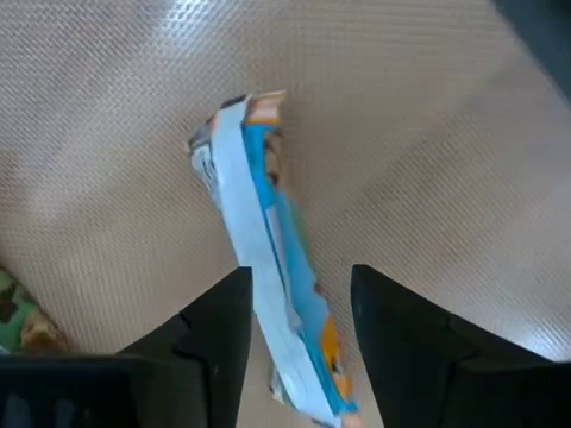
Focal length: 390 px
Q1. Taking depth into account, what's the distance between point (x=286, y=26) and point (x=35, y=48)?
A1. My estimate is 3.4 inches.

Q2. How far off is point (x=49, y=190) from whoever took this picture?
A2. Looks like 5.8 inches.

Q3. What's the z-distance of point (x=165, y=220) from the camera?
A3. It's 5.9 inches away.

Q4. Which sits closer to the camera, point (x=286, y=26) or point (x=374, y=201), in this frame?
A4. Point (x=286, y=26) sits closer.

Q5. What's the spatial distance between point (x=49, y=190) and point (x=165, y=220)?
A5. It's about 1.9 inches.

